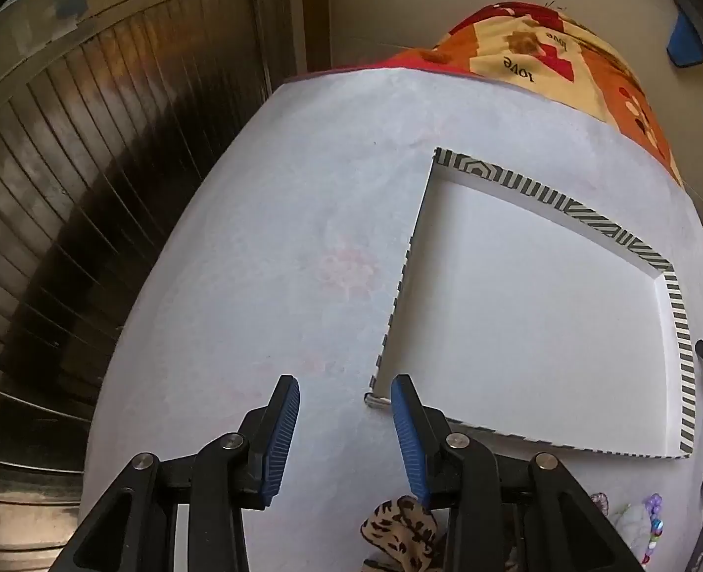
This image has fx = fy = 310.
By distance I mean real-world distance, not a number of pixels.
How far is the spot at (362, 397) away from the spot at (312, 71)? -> They're about 0.698 meters apart.
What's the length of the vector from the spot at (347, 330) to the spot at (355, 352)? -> Around 0.016 meters, point to point.
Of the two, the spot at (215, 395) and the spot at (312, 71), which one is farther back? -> The farther one is the spot at (312, 71).
